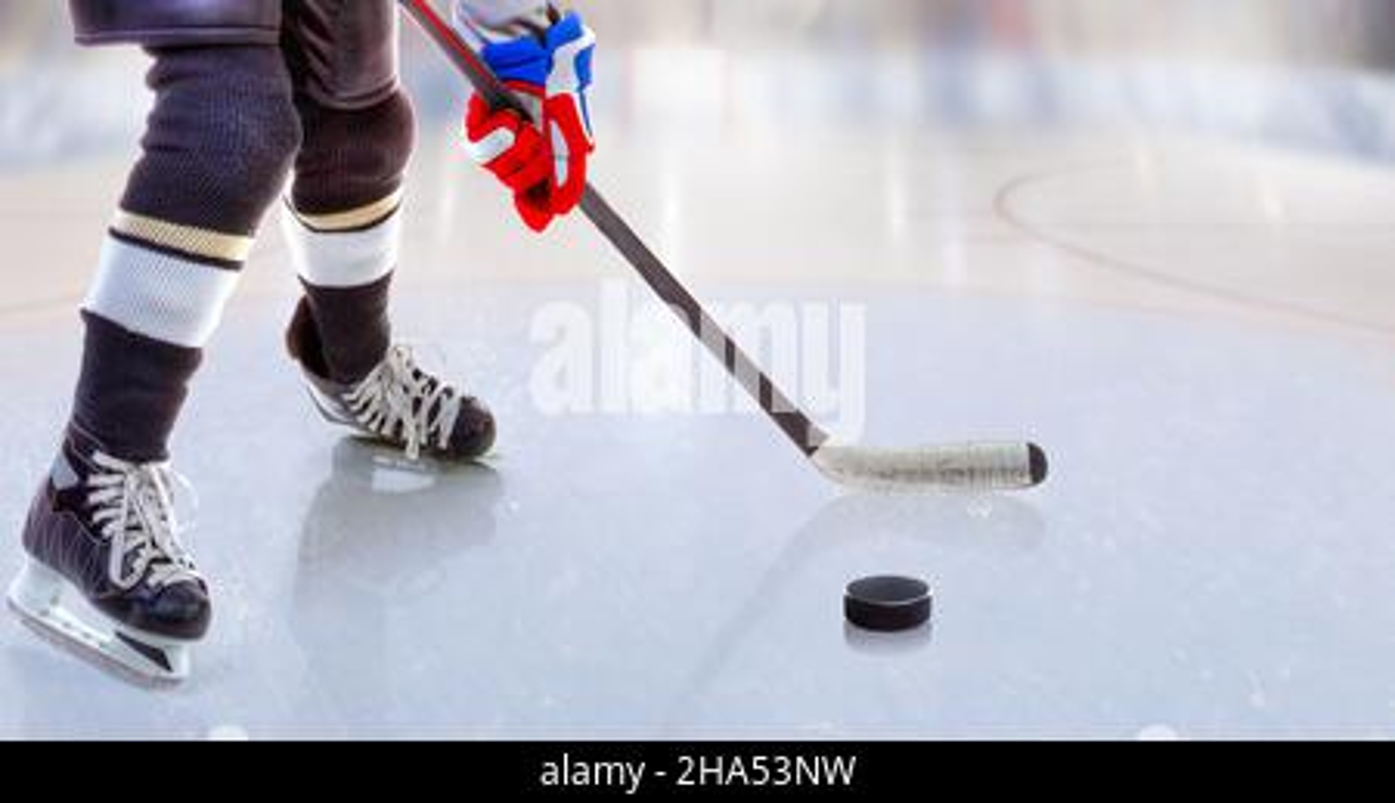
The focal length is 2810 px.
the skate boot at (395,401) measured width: 0.10 metres
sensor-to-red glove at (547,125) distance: 2.79 metres
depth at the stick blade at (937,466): 2.98 metres
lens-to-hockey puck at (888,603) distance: 2.60 metres
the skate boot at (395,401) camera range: 3.12 metres
